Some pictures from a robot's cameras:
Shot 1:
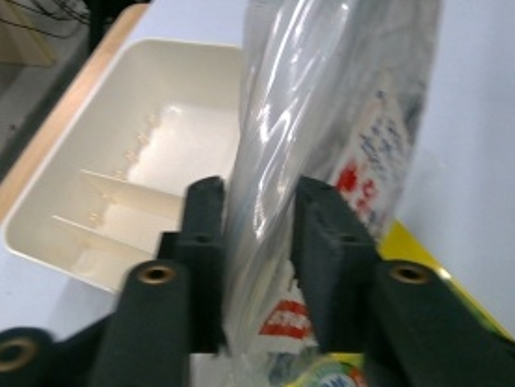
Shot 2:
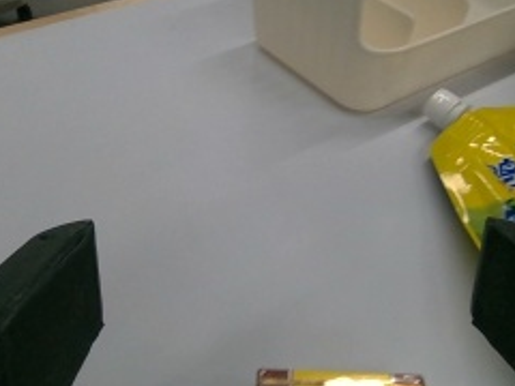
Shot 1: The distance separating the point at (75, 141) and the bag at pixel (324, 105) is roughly 11.8 inches.
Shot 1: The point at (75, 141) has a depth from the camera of 13.5 inches.
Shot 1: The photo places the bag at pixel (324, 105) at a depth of 4.1 inches.
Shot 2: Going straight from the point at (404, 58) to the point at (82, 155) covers 7.8 inches.
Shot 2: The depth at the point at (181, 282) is 8.4 inches.
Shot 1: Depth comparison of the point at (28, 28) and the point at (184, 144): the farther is the point at (28, 28).
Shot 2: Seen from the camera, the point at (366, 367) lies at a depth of 7.4 inches.
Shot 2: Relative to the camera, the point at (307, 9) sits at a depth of 11.6 inches.
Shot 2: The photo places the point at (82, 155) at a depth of 10.8 inches.
